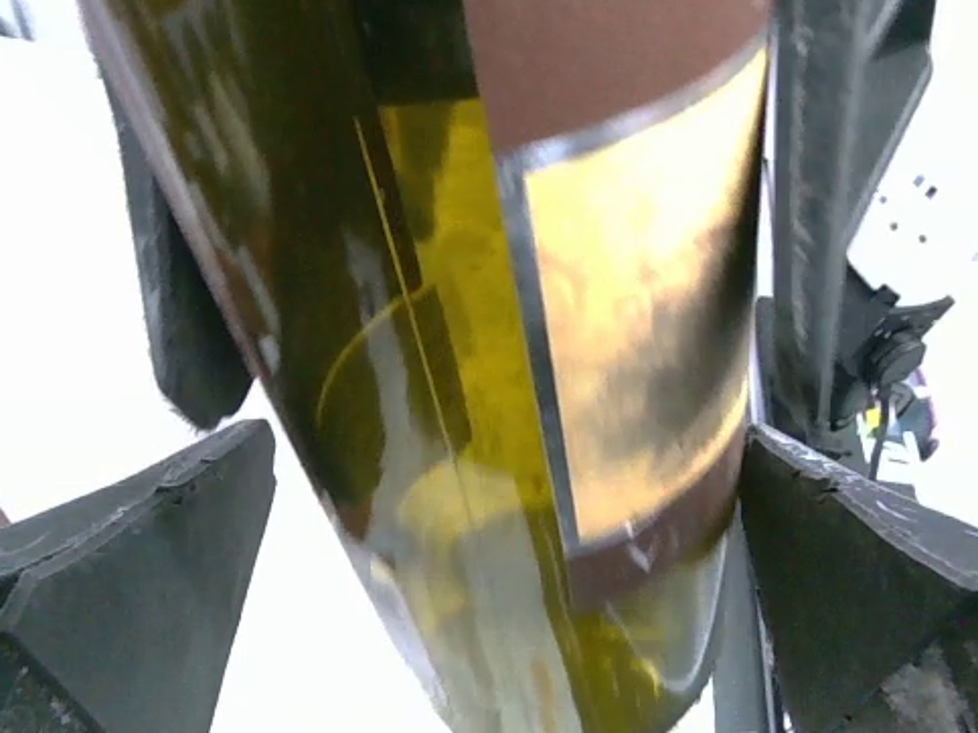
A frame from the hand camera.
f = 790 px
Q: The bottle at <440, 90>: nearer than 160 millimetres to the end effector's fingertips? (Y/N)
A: Y.
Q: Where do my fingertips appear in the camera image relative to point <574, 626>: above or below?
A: Above.
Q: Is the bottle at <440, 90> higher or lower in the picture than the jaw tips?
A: Higher.
